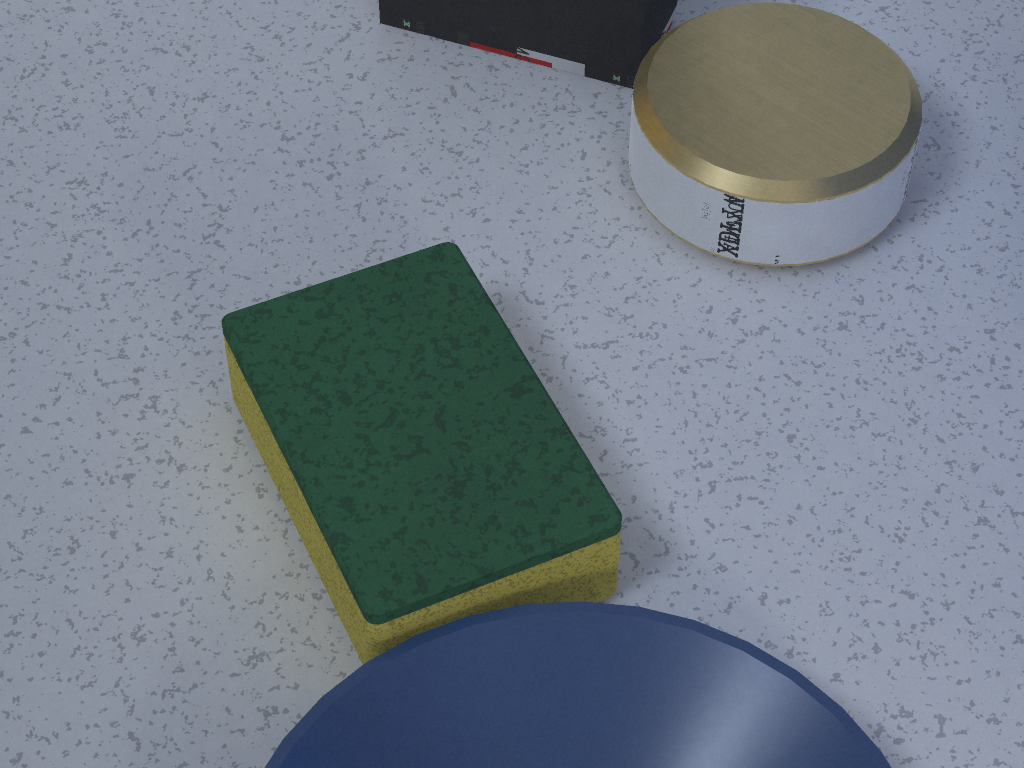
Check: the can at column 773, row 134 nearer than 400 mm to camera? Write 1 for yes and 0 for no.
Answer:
0
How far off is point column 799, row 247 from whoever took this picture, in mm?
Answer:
609
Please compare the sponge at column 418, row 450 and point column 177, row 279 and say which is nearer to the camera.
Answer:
sponge at column 418, row 450
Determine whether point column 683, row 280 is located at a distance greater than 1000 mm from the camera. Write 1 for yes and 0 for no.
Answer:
0
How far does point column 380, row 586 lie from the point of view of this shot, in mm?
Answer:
506
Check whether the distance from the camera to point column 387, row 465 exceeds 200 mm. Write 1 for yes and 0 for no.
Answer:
1
